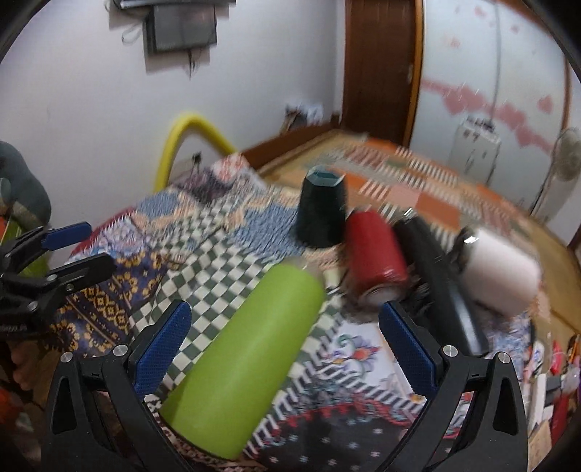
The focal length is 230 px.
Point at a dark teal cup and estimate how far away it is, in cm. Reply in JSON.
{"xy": [321, 210], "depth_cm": 26.6}
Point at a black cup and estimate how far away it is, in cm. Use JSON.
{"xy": [435, 275], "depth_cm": 17.8}
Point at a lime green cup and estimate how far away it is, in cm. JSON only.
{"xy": [247, 348], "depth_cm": 12.4}
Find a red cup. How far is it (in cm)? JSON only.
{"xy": [373, 261], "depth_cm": 19.6}
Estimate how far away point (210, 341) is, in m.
0.194
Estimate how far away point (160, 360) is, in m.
0.073
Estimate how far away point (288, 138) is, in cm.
92.4
